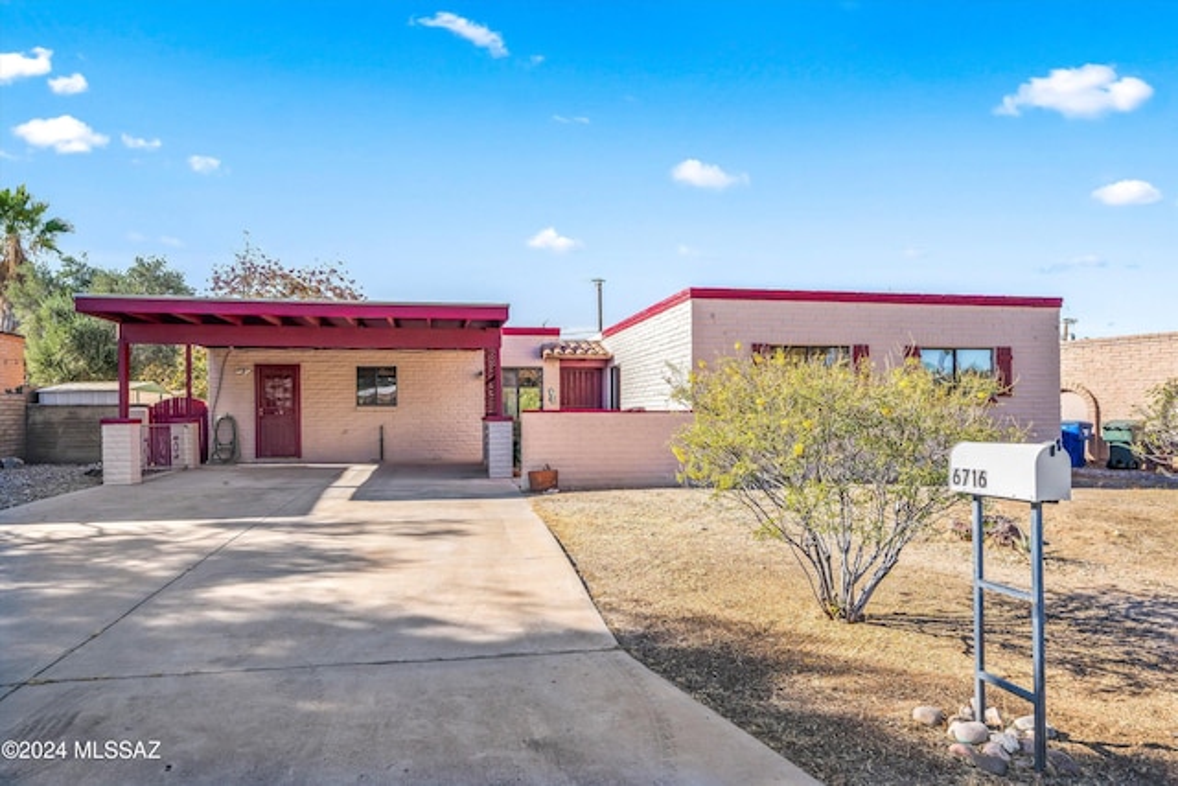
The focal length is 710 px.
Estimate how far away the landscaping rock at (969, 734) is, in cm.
307.2
